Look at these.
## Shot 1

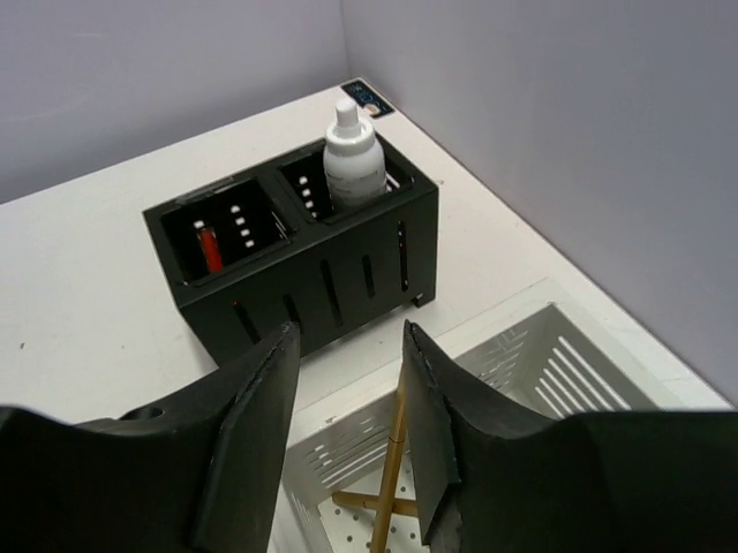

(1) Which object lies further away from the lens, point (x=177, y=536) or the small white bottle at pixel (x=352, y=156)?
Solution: The small white bottle at pixel (x=352, y=156)
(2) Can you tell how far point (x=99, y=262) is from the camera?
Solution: 0.484 m
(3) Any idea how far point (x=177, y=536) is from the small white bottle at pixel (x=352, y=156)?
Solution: 0.274 m
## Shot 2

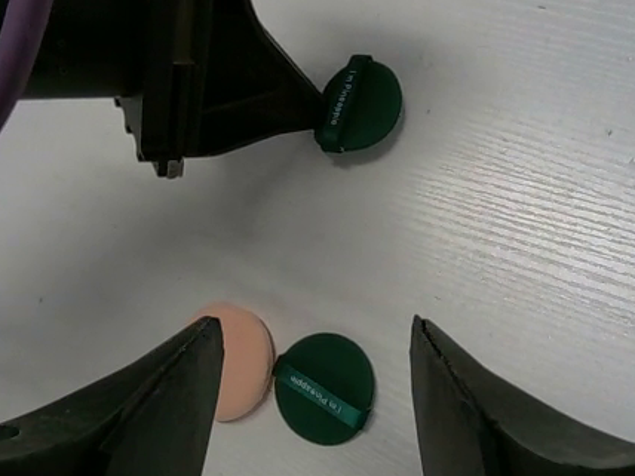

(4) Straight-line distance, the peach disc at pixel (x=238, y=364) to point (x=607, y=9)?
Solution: 0.238 m
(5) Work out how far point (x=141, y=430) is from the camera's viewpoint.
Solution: 0.089 m
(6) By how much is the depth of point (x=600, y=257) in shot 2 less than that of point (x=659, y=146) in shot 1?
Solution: 0.066 m
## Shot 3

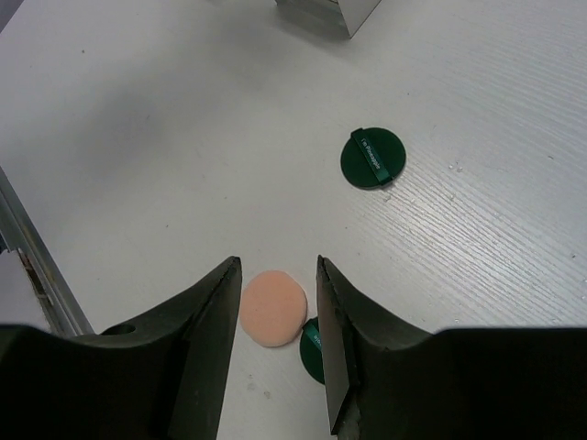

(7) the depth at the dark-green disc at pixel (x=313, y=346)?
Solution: 0.270 m
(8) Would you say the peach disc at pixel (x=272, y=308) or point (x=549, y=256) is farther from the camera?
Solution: The peach disc at pixel (x=272, y=308)
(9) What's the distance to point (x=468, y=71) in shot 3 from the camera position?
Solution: 0.282 m
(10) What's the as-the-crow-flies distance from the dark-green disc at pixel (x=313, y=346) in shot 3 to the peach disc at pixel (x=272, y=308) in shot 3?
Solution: 0.044 m
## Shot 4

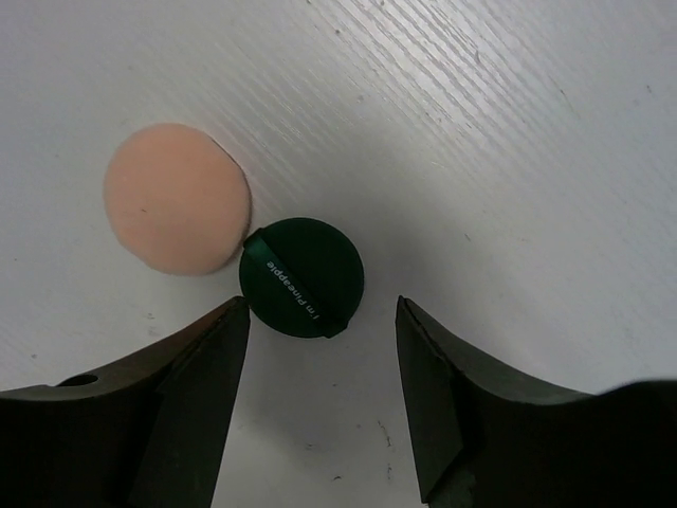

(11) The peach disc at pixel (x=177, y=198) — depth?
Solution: 0.162 m
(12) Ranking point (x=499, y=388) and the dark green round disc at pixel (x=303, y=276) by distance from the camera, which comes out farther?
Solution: The dark green round disc at pixel (x=303, y=276)
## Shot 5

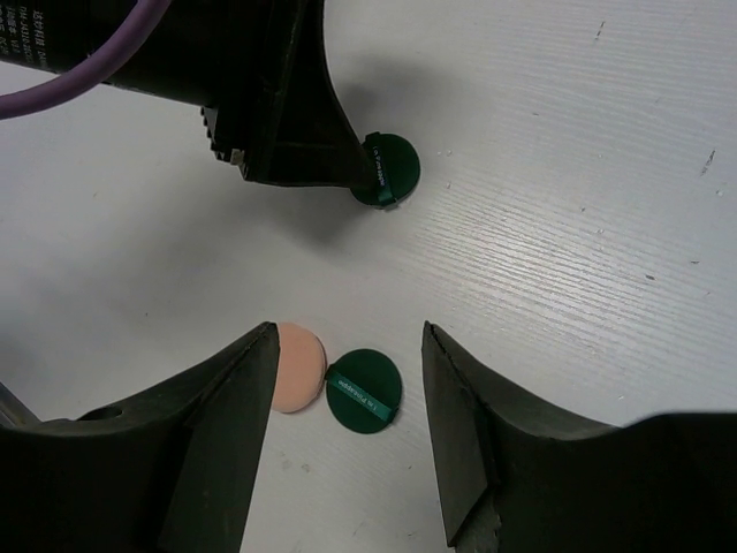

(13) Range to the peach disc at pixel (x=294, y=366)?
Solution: 0.305 m
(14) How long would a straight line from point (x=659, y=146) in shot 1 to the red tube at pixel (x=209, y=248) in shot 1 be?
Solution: 0.325 m
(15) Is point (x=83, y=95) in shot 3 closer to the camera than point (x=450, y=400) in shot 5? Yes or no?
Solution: No
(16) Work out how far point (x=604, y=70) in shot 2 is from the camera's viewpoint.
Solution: 0.250 m
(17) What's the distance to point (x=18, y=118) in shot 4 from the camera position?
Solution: 0.166 m
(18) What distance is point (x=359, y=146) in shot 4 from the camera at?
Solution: 0.156 m
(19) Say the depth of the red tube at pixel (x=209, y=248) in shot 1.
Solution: 0.339 m
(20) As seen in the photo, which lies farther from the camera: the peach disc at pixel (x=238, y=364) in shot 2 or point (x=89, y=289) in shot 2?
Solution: Point (x=89, y=289) in shot 2
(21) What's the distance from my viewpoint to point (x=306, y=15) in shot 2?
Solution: 0.325 m
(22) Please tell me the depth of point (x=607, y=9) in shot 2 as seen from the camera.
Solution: 0.254 m
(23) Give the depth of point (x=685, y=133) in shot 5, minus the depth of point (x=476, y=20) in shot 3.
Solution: -0.043 m
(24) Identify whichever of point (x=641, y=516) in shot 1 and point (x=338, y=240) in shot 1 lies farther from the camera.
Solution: Point (x=338, y=240) in shot 1
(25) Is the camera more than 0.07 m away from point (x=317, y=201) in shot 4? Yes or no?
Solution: Yes
